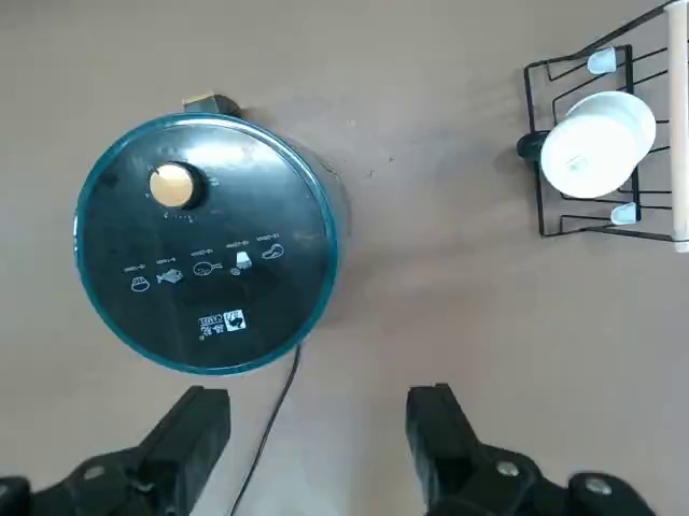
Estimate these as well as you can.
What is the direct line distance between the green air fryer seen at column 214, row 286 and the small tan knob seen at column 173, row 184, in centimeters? distance from the green air fryer seen at column 214, row 286 to the small tan knob seen at column 173, row 184 is roughly 8.4 centimeters
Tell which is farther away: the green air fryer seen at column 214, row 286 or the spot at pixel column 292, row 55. When the green air fryer seen at column 214, row 286 and the spot at pixel column 292, row 55 are compared by camera distance, the farther is the spot at pixel column 292, row 55.
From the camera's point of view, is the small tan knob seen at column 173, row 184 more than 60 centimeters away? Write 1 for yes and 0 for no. 0
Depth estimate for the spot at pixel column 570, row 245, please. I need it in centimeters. The spot at pixel column 570, row 245 lies at roughly 57.5 centimeters from the camera.
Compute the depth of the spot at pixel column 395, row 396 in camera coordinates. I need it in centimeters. The spot at pixel column 395, row 396 has a depth from the camera of 62.2 centimeters.
